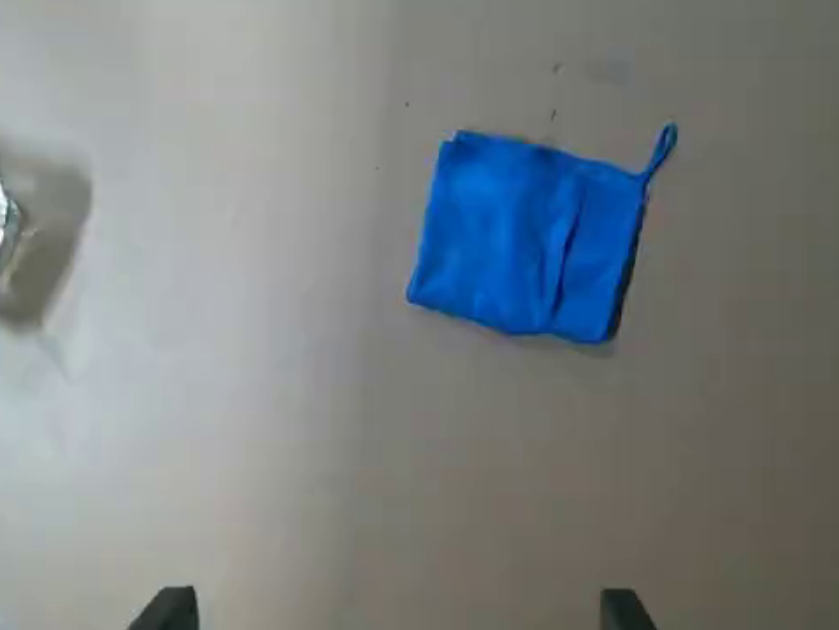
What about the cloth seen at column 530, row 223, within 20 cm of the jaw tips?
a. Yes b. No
b. No
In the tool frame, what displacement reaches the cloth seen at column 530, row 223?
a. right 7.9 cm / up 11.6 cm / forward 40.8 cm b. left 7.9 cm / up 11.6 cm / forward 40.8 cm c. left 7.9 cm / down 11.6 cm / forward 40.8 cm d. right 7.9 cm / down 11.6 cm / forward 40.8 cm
a. right 7.9 cm / up 11.6 cm / forward 40.8 cm
